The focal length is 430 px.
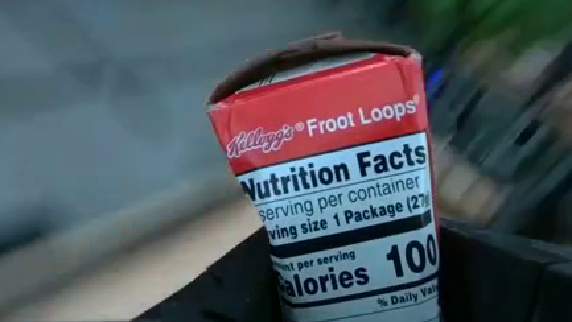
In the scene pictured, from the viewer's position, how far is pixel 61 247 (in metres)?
0.447

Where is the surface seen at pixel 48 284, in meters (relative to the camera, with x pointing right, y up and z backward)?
(-0.221, -0.115, -0.409)

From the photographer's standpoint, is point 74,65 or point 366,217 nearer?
point 366,217

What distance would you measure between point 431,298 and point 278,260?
0.097 ft

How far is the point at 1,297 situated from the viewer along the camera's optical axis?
1.265 feet

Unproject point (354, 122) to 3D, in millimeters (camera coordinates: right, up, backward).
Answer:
(13, 7, -79)

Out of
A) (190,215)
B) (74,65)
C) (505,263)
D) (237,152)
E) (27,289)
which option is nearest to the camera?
(505,263)

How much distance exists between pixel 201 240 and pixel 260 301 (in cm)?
46.0

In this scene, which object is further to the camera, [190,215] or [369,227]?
[190,215]

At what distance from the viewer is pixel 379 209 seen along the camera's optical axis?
0.079 meters

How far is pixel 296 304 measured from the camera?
0.267 ft

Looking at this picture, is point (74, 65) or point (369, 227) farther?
point (74, 65)

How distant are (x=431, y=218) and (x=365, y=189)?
1.4 cm

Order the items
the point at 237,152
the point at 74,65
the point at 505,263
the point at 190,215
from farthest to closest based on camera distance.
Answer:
the point at 74,65, the point at 190,215, the point at 237,152, the point at 505,263

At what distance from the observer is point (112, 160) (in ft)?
4.779

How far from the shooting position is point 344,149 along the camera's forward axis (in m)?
0.080

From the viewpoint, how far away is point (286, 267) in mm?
81

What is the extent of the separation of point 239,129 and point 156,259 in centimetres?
42.8

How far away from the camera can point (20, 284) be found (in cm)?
40.0

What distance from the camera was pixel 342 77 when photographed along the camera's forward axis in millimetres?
79

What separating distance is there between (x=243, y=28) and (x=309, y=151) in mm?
2818

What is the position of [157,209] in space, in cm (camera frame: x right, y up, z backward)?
(-15.3, -5.8, -52.3)
